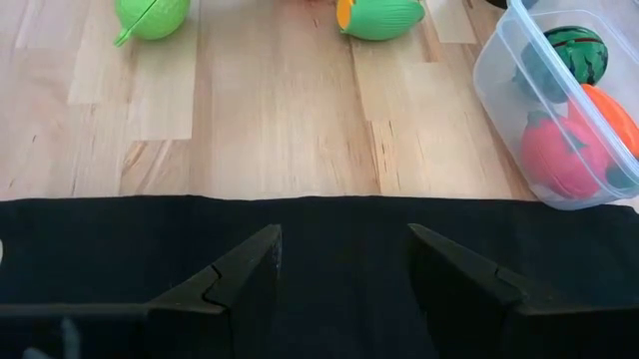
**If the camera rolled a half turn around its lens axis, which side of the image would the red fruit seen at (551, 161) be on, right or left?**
left

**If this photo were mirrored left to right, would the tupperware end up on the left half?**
yes

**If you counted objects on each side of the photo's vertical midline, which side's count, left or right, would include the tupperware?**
right

